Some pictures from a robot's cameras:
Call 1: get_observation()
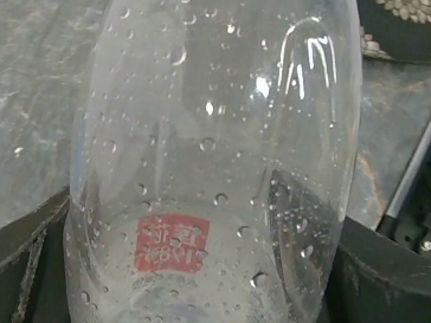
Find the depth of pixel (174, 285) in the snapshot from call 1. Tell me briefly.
Somewhere near 79 millimeters.
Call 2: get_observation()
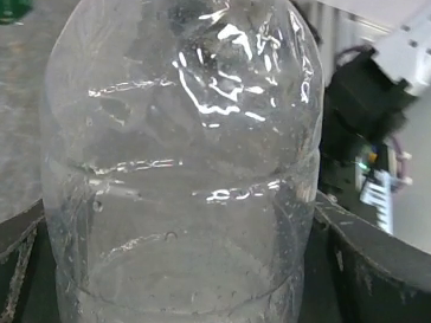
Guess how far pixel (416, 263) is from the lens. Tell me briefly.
Pixel (416, 263) sits about 84 millimeters away.
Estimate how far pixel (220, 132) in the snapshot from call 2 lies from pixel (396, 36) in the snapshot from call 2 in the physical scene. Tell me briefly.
Just about 444 millimeters.
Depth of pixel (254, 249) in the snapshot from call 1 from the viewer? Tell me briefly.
It's 80 millimeters away.
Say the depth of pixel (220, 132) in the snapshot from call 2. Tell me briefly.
I'd say 74 millimeters.
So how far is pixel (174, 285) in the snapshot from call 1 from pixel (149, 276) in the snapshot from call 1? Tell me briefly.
Approximately 4 millimeters.
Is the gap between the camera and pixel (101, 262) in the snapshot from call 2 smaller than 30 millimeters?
No
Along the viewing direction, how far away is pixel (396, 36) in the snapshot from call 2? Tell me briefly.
About 461 millimeters from the camera.
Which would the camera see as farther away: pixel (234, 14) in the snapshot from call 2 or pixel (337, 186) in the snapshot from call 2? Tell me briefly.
Pixel (337, 186) in the snapshot from call 2 is more distant.
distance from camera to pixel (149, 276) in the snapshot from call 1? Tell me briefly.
Close to 78 millimeters.
